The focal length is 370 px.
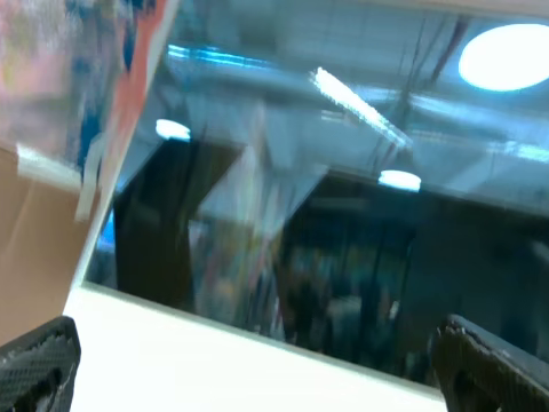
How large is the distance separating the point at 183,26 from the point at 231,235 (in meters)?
0.588

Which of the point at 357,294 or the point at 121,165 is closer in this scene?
the point at 357,294

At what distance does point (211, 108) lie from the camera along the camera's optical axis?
3.115 feet

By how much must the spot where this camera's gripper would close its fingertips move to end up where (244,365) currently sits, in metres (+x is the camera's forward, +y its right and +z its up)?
(0.689, -0.059, -0.305)

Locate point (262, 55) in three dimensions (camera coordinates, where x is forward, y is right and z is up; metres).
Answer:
(0.972, -0.034, 0.394)

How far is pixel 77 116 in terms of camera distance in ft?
2.400

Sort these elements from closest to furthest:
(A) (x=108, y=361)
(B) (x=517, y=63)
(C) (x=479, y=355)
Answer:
(C) (x=479, y=355)
(A) (x=108, y=361)
(B) (x=517, y=63)

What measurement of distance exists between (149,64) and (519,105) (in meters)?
0.910

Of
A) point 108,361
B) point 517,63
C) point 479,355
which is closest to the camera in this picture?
point 479,355

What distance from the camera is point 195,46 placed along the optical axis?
984 millimetres

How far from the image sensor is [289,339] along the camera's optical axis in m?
0.828

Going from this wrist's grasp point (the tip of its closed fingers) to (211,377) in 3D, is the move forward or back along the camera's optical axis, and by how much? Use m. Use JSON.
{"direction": "forward", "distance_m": 0.687}

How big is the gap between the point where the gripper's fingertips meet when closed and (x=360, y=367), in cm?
77.5

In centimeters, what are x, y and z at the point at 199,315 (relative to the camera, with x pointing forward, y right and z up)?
(85.0, -17.5, -25.3)

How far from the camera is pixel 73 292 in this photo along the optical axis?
847mm

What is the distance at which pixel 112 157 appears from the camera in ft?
2.878

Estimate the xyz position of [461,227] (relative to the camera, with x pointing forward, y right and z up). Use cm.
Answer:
(85.7, 41.7, -4.8)

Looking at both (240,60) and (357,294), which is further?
(240,60)

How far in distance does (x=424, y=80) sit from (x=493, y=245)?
1.367 feet

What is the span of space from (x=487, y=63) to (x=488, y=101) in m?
0.087

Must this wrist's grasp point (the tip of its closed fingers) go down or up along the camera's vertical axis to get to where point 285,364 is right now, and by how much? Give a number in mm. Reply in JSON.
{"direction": "down", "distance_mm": 299}

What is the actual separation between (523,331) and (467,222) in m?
0.247

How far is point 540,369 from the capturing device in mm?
69

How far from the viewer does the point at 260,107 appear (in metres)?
0.943

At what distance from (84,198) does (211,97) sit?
0.400 metres

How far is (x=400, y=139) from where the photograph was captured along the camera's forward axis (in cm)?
90.7

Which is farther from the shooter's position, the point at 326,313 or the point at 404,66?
the point at 404,66
